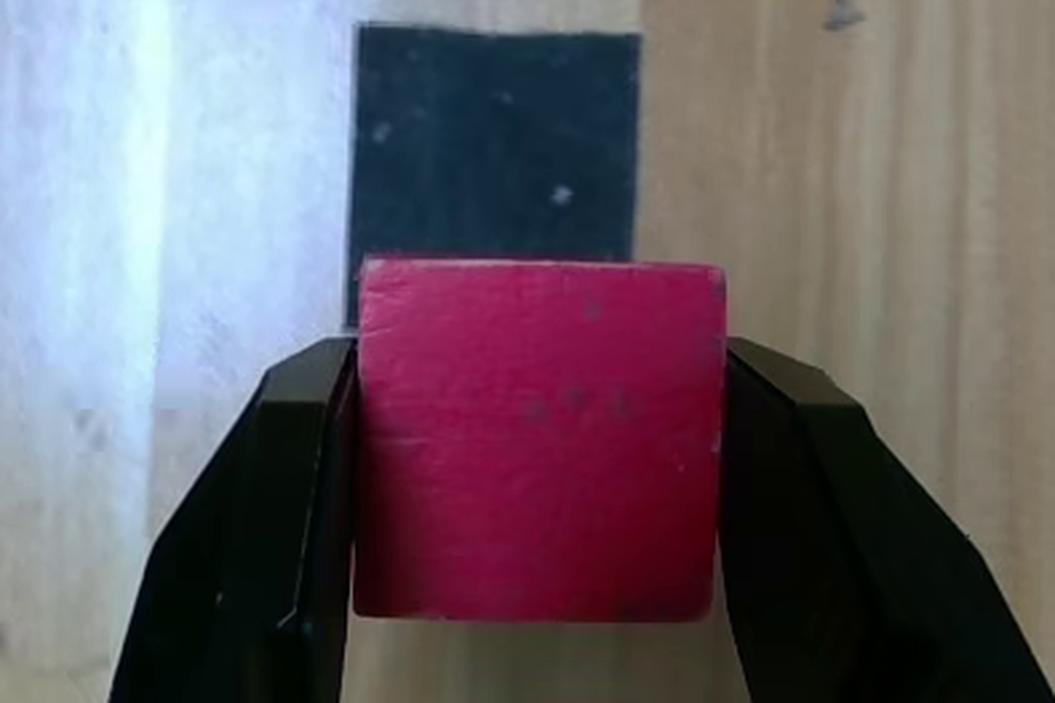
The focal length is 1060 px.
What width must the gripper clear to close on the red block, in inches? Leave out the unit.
1.6
